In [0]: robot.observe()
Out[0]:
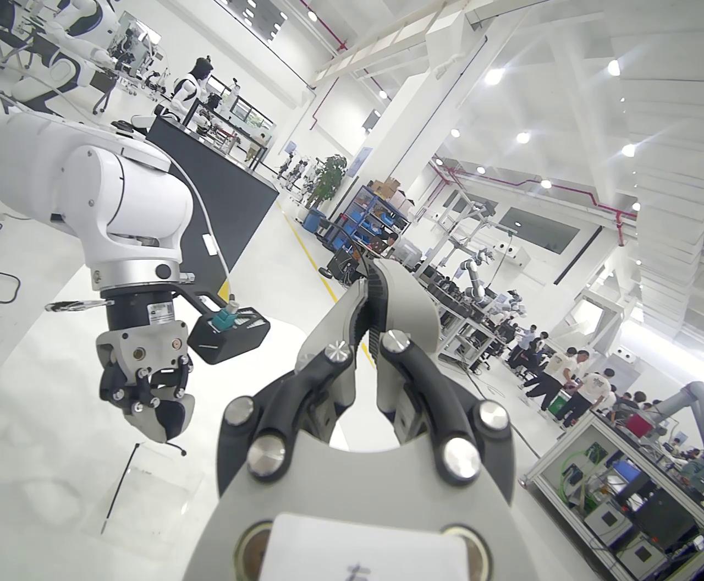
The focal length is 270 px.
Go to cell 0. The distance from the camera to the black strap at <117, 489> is 0.28 metres.
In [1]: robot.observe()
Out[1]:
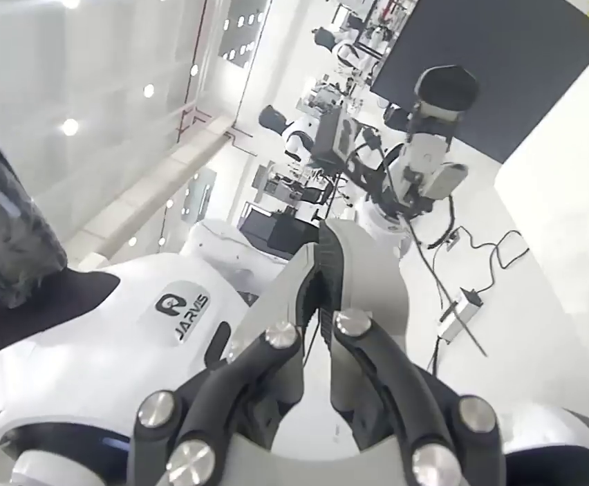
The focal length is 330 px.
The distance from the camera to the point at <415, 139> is 0.34 metres.
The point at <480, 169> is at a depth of 2.10 metres.
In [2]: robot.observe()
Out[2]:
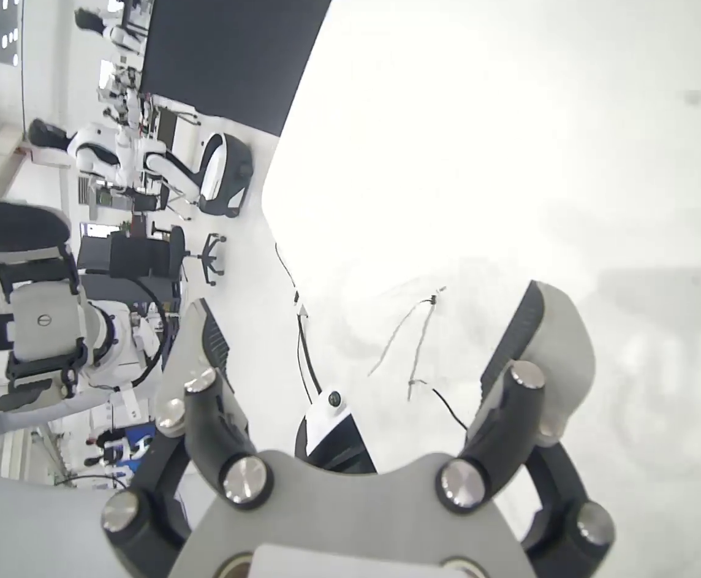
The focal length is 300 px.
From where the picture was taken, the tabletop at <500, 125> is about 0.24 metres away.
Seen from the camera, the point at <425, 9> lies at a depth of 0.30 metres.
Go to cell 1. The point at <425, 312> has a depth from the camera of 1.95 metres.
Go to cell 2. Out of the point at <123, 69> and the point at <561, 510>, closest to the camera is the point at <561, 510>.
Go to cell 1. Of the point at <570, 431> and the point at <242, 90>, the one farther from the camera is the point at <242, 90>.
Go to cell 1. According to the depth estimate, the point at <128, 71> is 4.91 metres from the camera.
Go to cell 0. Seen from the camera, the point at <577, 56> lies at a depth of 3.12 metres.
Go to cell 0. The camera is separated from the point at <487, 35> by 3.68 metres.
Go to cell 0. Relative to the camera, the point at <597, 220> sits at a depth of 5.53 metres.
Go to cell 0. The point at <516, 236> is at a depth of 6.60 metres.
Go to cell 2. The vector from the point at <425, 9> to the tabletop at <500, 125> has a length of 0.18 metres.
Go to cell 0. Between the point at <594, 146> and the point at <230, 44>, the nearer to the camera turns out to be the point at <594, 146>.
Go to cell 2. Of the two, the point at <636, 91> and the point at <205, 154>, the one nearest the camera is the point at <636, 91>.
